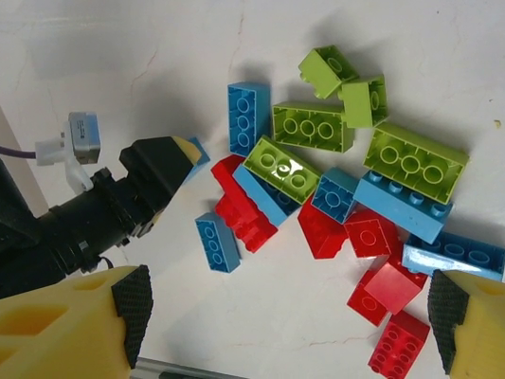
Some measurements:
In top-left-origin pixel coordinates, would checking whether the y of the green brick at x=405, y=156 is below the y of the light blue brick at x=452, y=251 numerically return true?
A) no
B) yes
B

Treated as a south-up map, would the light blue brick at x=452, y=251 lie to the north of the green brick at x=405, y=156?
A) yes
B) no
A

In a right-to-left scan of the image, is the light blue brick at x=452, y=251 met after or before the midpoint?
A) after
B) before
B

